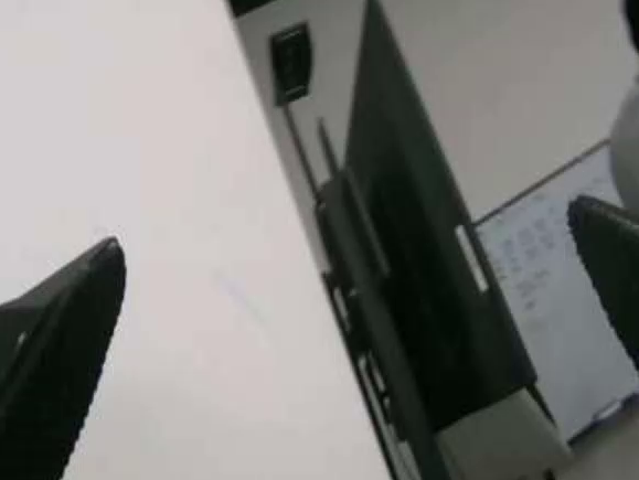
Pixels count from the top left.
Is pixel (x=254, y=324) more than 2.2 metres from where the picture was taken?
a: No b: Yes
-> a
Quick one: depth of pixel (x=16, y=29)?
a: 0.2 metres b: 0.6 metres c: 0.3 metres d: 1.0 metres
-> d
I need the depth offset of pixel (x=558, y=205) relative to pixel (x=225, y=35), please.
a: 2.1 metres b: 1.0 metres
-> a
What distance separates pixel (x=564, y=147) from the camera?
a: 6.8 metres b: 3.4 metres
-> b
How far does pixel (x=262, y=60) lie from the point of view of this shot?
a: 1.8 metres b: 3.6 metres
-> b
